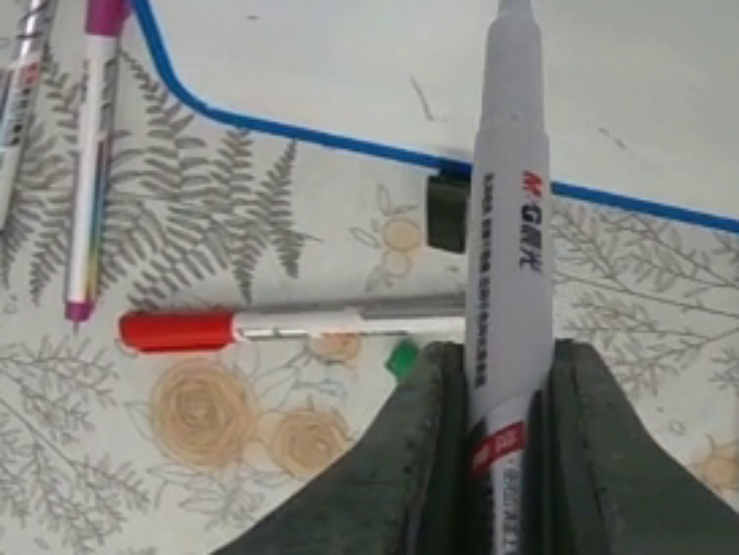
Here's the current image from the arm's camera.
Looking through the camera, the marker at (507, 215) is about 14.2 cm away.
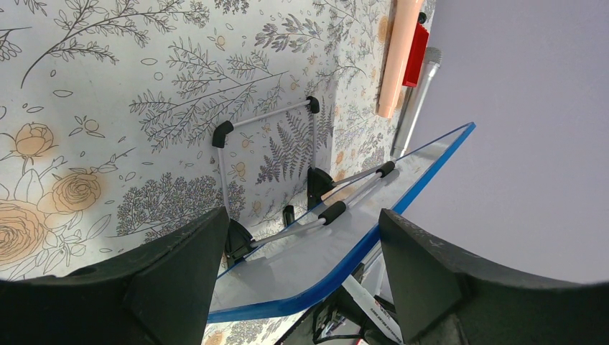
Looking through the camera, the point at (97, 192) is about 20.6 cm away.
